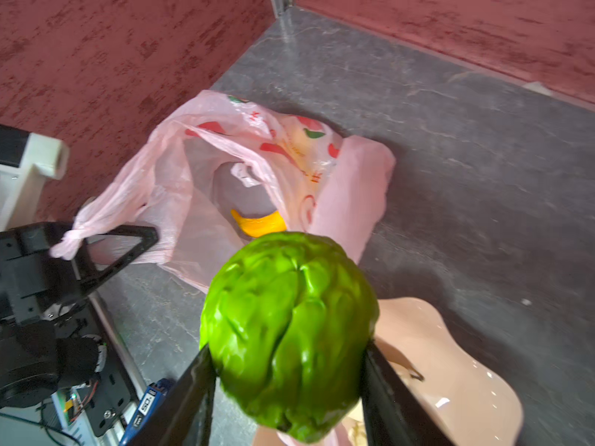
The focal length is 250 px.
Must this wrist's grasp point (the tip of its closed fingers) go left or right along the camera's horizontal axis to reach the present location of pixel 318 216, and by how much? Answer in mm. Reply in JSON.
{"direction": "right", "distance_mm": 29}

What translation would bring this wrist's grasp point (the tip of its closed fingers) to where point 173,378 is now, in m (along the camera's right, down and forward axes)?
(-0.176, 0.165, 0.267)

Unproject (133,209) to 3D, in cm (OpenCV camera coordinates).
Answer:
(-14.4, -1.2, 21.2)

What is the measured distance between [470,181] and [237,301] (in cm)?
40.4

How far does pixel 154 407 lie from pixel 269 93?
0.53 metres

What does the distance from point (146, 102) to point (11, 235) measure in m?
0.46

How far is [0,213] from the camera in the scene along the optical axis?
18.9cm

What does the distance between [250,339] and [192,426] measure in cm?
2.8

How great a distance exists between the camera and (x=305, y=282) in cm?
8.9

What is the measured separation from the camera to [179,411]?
0.218 feet

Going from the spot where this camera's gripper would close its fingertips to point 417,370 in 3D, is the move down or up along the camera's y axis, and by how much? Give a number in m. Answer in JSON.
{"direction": "down", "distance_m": 0.108}

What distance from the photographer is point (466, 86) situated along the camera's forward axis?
43.0 centimetres

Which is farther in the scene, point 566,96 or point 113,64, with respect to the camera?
point 113,64

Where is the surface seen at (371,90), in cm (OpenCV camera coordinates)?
(13.5, -23.1, 46.7)

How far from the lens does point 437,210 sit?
37.1 cm

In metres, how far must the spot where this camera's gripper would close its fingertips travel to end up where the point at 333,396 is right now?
0.02

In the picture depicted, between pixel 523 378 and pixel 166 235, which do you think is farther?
pixel 523 378

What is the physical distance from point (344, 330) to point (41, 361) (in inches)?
15.25

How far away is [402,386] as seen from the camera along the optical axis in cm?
7.3

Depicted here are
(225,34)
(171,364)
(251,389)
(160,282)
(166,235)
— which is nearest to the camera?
(251,389)

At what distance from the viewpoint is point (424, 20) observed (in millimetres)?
459

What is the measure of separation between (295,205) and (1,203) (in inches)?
10.11

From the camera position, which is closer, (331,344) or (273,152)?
(331,344)

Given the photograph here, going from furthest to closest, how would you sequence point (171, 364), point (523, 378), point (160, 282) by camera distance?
1. point (160, 282)
2. point (171, 364)
3. point (523, 378)

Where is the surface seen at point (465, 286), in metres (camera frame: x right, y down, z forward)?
(0.212, 0.075, 0.333)

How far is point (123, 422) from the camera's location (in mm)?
353

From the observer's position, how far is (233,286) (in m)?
0.09
